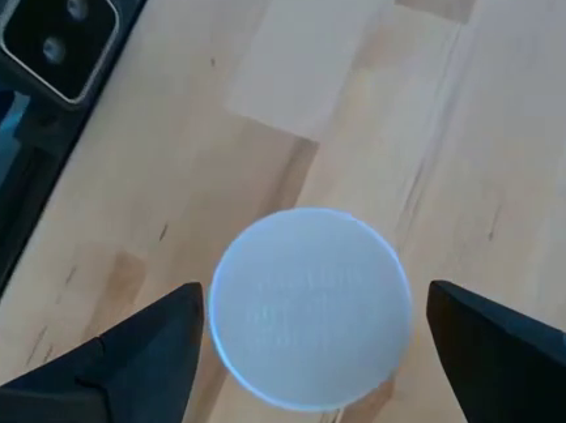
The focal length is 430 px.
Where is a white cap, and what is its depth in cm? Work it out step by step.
Pixel: (313, 299)
Endpoints: (276, 214), (344, 405)
Size in the image = √((344 − 276)² + (405 − 214)²) = 203 px
Actual size ≈ 4.6 cm
Depth = focal length × actual size ÷ size in the image = 430 × 4.6 ÷ 203 = 9.7 cm
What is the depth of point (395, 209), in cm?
16.2
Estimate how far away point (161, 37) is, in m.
0.18
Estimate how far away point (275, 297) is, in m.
0.10
